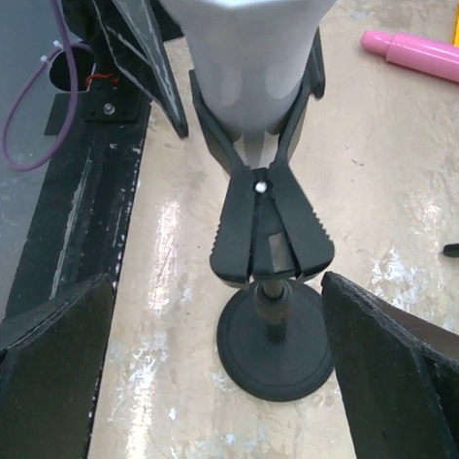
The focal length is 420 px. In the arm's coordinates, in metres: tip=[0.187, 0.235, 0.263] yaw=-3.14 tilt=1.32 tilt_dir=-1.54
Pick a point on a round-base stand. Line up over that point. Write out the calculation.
Round-base stand: pixel (280, 371)
Where the gripper would land: (253, 399)
Error right in the image ≈ 0.026 m
Error up in the image ≈ 0.020 m
Image right, in the arm's axes = (cos(yaw), sin(yaw)) = (cos(-3.14), sin(-3.14)) = (-1.000, -0.002)
Image up, in the arm's axes = (-sin(yaw), cos(yaw)) = (0.002, -1.000)
Move = error right × image right + error up × image up = 0.026 × (-1.000, -0.002) + 0.020 × (0.002, -1.000) = (-0.026, -0.020) m
New position = tip + move = (0.187, 0.235) + (-0.026, -0.020) = (0.161, 0.215) m
Length of the move = √((-0.026)² + (-0.020)²) = 0.033 m
Lined up before moving (within 0.02 m)? 0.033 ≥ 0.02, so no
